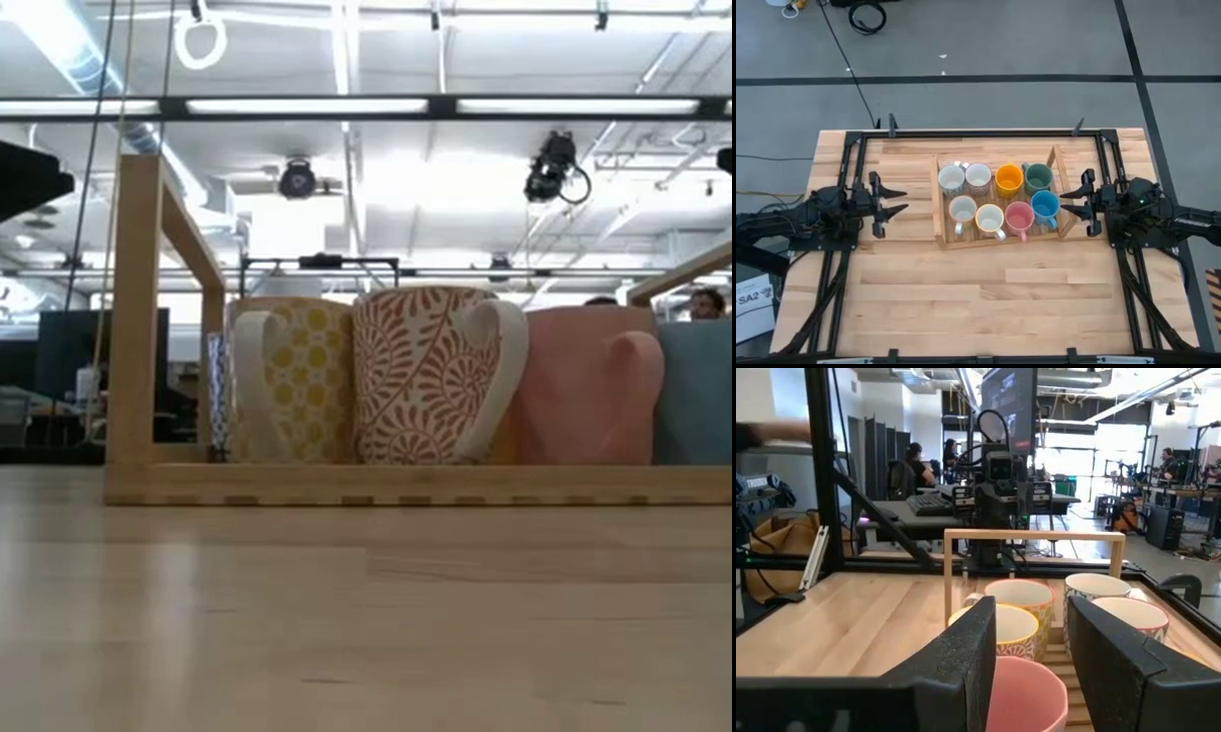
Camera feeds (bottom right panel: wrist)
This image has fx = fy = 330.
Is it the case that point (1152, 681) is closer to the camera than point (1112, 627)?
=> Yes.
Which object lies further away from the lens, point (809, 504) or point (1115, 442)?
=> Point (1115, 442).
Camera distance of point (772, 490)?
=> Approx. 0.913 m.
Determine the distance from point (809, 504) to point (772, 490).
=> Approx. 0.468 m.
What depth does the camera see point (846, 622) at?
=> Approx. 0.544 m.
